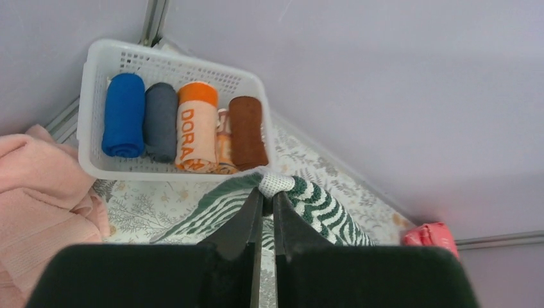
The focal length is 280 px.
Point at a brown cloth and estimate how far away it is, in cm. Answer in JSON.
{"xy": [250, 157], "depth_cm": 55.4}
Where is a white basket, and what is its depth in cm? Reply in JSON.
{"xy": [116, 57], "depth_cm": 50.5}
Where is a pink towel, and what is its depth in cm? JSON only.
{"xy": [53, 214], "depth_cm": 40.2}
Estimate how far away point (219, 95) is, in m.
0.637
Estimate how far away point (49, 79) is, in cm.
42.7
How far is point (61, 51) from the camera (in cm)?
41.3
